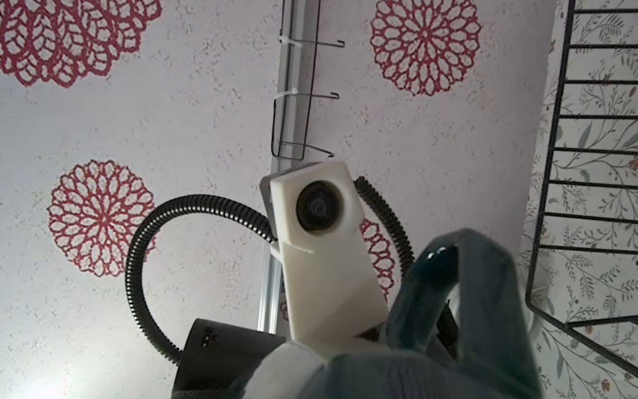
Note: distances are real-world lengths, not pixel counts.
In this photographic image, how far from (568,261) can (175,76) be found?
59.3cm

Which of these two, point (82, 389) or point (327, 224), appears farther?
point (82, 389)

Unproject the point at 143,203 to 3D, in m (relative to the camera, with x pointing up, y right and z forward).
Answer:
(-0.008, -0.273, 0.662)

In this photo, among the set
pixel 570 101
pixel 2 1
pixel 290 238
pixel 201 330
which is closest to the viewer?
pixel 290 238

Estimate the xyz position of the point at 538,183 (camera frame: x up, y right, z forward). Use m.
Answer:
(0.020, 0.305, 0.564)

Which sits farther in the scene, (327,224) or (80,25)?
(80,25)

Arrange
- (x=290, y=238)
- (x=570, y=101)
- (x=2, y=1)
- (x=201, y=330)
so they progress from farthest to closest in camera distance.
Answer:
(x=2, y=1) → (x=570, y=101) → (x=201, y=330) → (x=290, y=238)

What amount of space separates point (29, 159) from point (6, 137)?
44 millimetres

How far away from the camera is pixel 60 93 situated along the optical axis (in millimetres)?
654

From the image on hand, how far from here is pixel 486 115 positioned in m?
0.658

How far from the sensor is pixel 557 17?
568 millimetres

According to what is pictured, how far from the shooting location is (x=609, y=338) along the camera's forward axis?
0.395m

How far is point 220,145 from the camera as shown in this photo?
65.6 cm

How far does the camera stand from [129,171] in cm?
66.0

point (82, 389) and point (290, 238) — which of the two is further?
point (82, 389)

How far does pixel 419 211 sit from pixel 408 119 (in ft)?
0.454

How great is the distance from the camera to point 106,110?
2.148ft

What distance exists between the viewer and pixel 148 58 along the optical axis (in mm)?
650

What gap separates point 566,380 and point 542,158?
0.270 metres

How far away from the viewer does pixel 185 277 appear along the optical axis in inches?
26.36

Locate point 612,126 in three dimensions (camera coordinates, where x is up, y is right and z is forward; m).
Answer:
(0.071, 0.309, 0.430)

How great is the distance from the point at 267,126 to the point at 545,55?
447 mm

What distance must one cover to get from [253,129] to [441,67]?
306 mm
